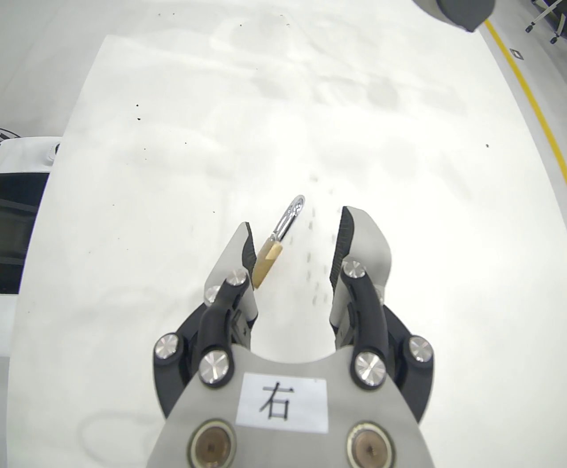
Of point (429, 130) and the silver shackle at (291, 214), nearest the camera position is the silver shackle at (291, 214).
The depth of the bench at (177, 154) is 0.211 m.
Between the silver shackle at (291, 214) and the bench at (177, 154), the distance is 0.134 m.
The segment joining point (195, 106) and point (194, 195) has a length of 0.111 m.
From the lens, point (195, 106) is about 0.229 m away.
